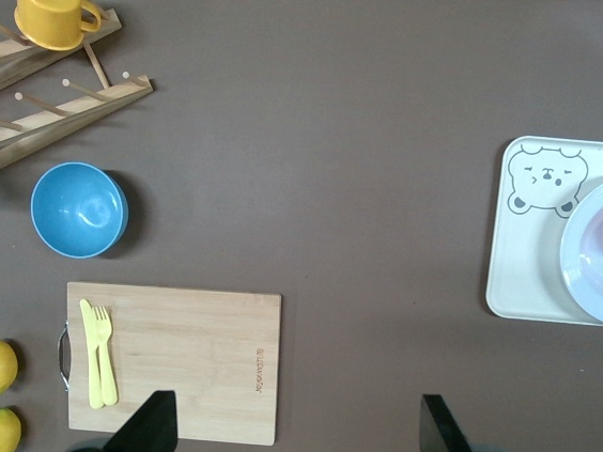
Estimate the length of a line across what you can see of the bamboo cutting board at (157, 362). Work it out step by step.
True span: about 32.5 cm
Edges: (71, 357), (277, 370)
Apparent span = sqrt((277 - 71)^2 + (370 - 357)^2) = 206 px
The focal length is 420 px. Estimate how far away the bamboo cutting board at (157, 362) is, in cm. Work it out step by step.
Distance from the camera = focal length * true span / apparent span = 420 * 32.5 / 206 = 66.3 cm
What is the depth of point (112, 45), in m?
0.605
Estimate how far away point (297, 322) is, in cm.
63.5
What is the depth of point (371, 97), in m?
0.600
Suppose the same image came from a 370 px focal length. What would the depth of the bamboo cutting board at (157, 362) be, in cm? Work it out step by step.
Distance from the camera = focal length * true span / apparent span = 370 * 32.5 / 206 = 58.4 cm
